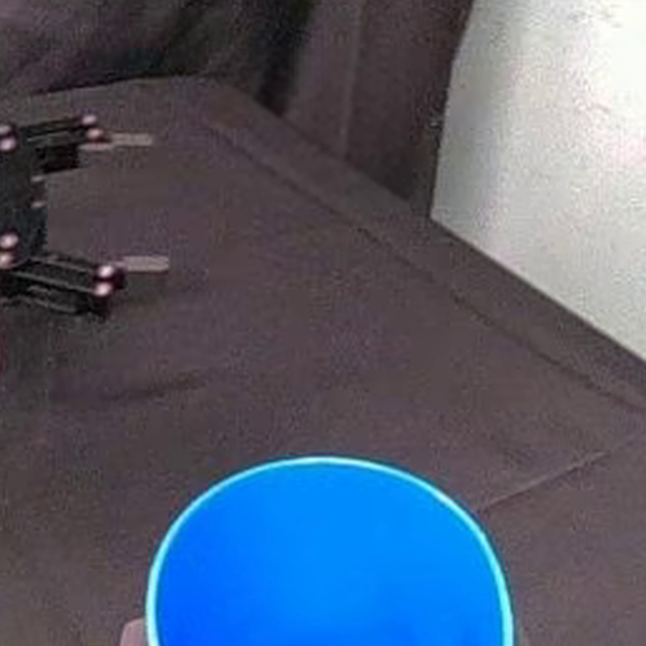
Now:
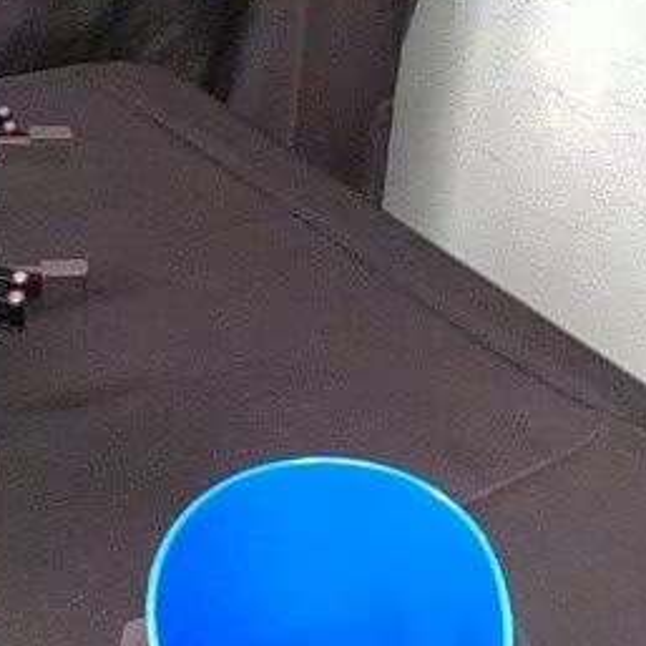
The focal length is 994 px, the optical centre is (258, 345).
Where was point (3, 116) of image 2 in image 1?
[88, 124]
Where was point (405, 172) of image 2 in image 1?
[454, 183]
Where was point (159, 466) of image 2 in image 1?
[225, 452]
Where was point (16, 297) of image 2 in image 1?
[102, 290]
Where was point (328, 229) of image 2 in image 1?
[381, 238]
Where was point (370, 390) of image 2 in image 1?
[422, 388]
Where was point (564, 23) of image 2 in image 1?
[611, 44]
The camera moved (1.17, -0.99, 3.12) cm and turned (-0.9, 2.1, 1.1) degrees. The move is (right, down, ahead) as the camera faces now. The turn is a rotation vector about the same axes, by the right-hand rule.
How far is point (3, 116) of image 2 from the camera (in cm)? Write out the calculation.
In image 1: (88, 124)
Lens distortion: small
Without the rotation = (88, 124) rotated by (0.9, -2.1, -1.1) degrees = (45, 110)
Disparity in x = 45 - 3 = 42 px
Pixels from centre = 45 - 258 = -213 px
Depth = (focal length * move right - pixels from centre * move ahead) / disparity = (994 * 1.17 - (-213) * 3.12) / 42 = (1162.98 - (-664.56)) / 42 = 1827.54 / 42 = 43.5 cm
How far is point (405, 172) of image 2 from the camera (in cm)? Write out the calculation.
In image 1: (454, 183)
Lens distortion: small
Without the rotation = (454, 183) rotated by (0.9, -2.1, -1.1) degrees = (414, 165)
Disparity in x = 414 - 405 = 9 px, too small to triangulate
Depth: about 104.5 cm
